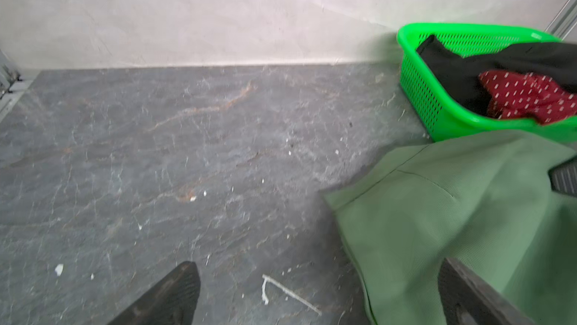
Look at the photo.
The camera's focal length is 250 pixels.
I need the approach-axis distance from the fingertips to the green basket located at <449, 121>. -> 27.0 centimeters
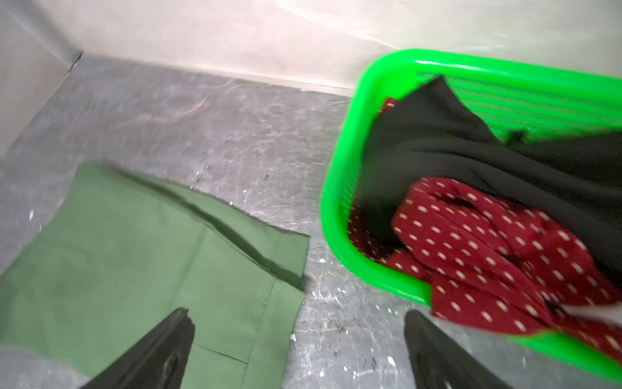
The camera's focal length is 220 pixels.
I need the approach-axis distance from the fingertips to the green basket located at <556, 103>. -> 20.2 centimeters
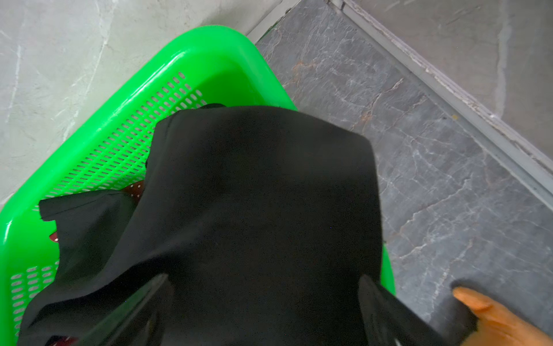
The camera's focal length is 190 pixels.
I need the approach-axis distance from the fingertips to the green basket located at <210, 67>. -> 14.1 centimeters
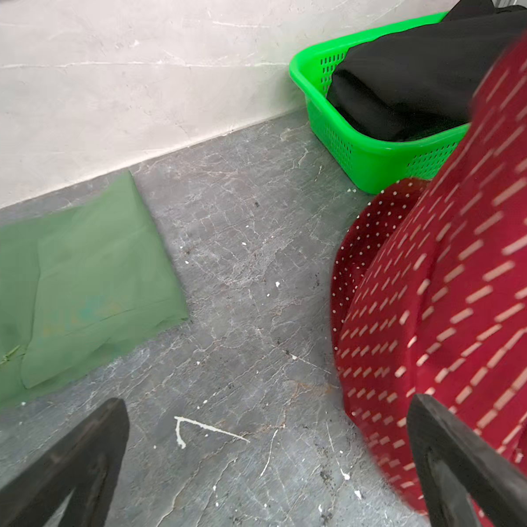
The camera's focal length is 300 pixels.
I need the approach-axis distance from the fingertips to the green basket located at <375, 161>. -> 28.4 centimeters
